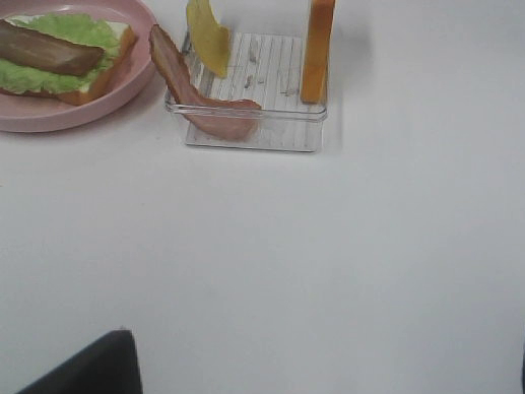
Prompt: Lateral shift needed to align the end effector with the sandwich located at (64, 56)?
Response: Left by 8.9 in.

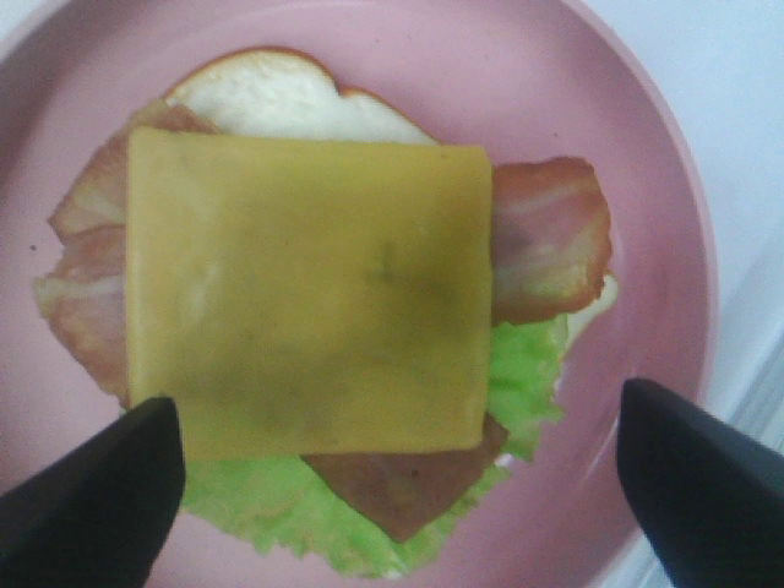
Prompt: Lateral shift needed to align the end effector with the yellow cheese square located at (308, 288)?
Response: Left by 0.8 in.

